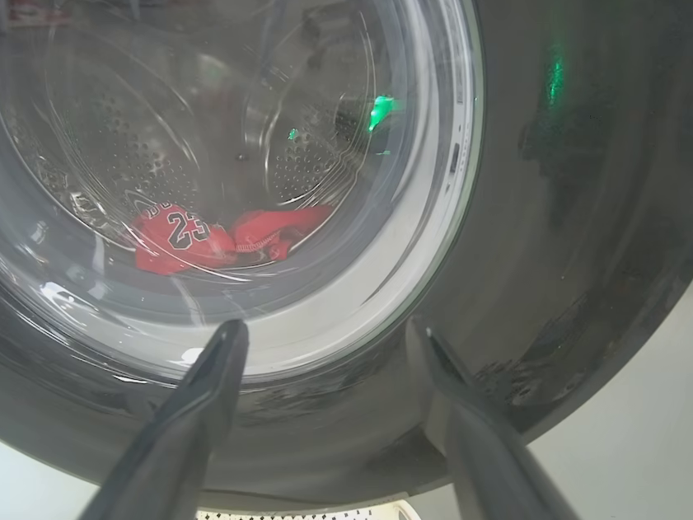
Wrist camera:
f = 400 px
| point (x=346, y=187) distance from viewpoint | 35.6 centimeters |
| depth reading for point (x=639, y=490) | 66.1 centimeters |
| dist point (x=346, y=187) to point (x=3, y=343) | 29.1 centimeters |
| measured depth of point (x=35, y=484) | 38.0 centimeters |
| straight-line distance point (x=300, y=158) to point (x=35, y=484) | 43.7 centimeters |
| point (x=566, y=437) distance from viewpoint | 74.3 centimeters |
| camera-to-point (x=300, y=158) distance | 36.3 centimeters |
